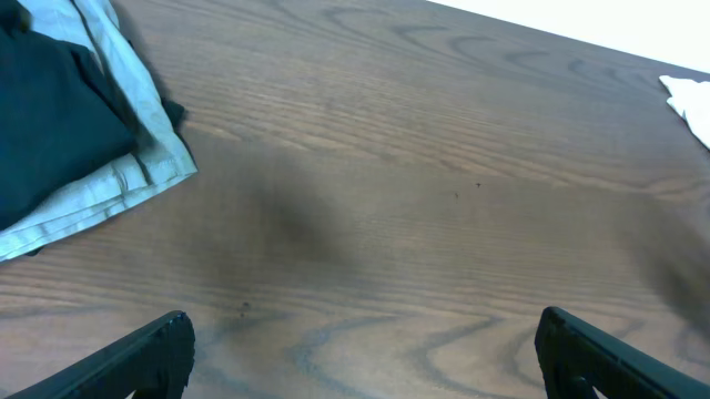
Query: what sideways move puts the gripper in line with the black cloth at pixel <50, 116>, in centimeters?
Result: left 21
